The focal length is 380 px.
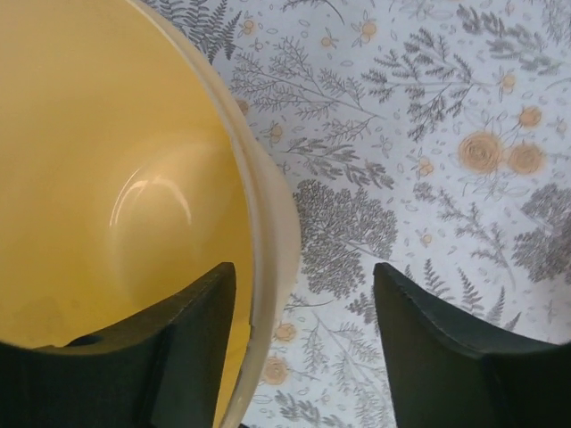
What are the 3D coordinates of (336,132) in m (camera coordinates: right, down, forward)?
(0.049, -0.077, 0.362)

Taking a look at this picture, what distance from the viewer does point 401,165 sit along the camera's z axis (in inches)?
13.85

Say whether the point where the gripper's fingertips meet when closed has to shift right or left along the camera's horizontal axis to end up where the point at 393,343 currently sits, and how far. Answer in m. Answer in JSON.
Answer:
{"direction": "right", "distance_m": 0.024}

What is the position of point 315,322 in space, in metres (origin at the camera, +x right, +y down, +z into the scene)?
(0.029, 0.103, 0.361)

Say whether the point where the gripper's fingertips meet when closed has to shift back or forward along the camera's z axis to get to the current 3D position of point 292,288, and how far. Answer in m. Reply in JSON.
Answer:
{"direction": "forward", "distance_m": 0.215}

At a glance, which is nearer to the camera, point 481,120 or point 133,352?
point 133,352

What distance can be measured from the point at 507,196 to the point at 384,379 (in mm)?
204

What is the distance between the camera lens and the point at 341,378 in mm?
357

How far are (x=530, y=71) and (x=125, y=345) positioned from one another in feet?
1.31

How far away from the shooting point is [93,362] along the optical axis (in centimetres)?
5.3

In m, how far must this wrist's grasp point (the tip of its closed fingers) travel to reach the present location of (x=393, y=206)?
0.23

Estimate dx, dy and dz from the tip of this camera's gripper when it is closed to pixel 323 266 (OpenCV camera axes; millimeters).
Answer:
(28, 29, 212)

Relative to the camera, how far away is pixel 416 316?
89 millimetres

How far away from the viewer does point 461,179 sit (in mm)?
343

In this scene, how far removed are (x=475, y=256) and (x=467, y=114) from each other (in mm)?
131

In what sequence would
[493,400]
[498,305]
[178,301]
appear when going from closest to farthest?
1. [493,400]
2. [178,301]
3. [498,305]

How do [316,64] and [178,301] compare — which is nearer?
[178,301]

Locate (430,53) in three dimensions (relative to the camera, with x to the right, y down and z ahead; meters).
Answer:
(0.136, -0.151, 0.350)

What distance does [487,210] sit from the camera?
339mm

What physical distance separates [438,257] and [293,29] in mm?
257

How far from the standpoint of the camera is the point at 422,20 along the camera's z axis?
0.35 metres

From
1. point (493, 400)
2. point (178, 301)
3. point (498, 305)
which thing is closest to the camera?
point (493, 400)

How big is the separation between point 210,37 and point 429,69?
21.4 centimetres

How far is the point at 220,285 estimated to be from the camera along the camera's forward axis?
123 millimetres

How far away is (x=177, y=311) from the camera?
0.10 m

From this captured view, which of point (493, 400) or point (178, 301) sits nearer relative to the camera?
point (493, 400)

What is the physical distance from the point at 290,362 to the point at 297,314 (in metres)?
0.05
